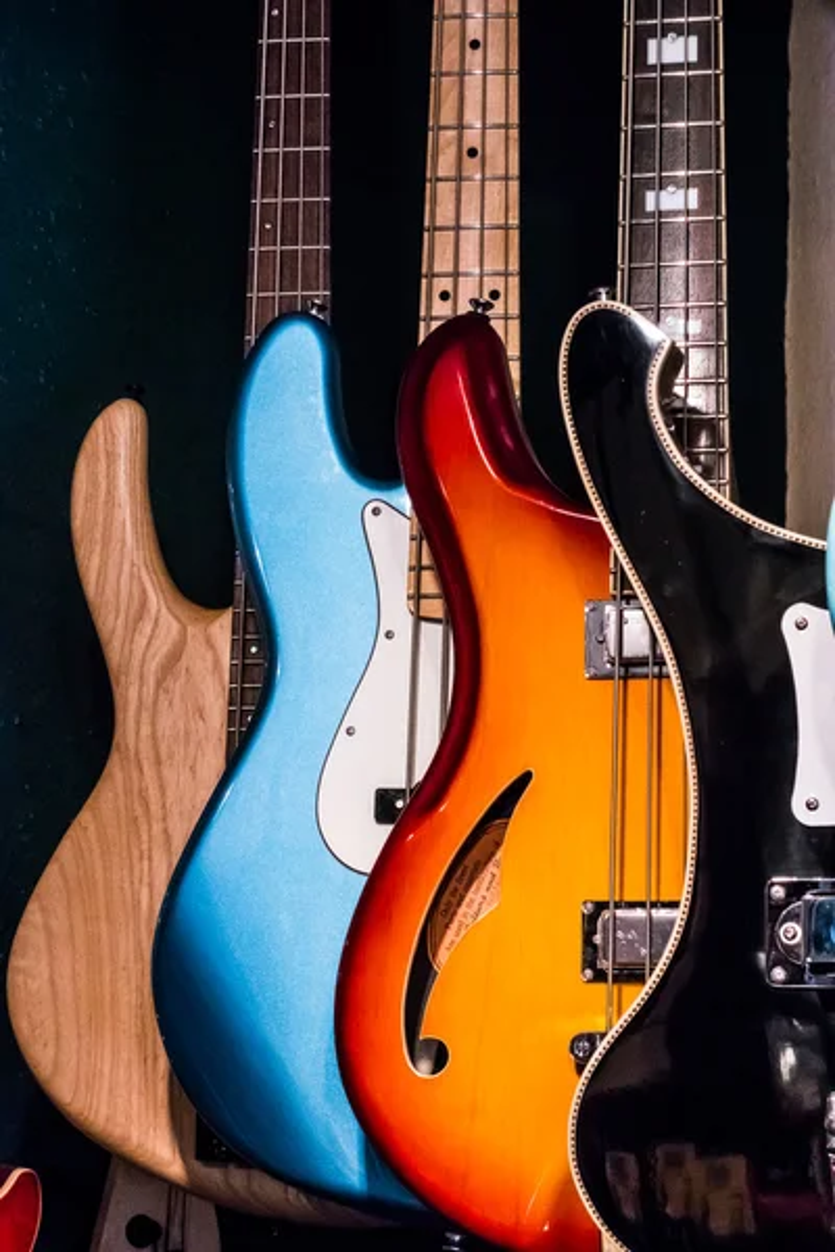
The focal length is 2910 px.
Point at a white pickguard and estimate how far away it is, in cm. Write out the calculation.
Location: (385, 706)
Edges: (355, 869), (406, 518)
Apparent size = sqrt((406 - 355)^2 + (869 - 518)^2) = 355 px
Actual size ≈ 20.0 cm
Distance from the camera = focal length * actual size / apparent size = 2910 * 20.0 / 355 = 163.9 cm
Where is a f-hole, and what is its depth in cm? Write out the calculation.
Location: (456, 919)
Edges: (412, 1063), (527, 771)
Apparent size = sqrt((527 - 412)^2 + (1063 - 771)^2) = 314 px
Actual size ≈ 16.3 cm
Distance from the camera = focal length * actual size / apparent size = 2910 * 16.3 / 314 = 151.1 cm
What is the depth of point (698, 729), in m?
1.451
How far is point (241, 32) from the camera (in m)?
2.008
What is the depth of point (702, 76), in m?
1.706
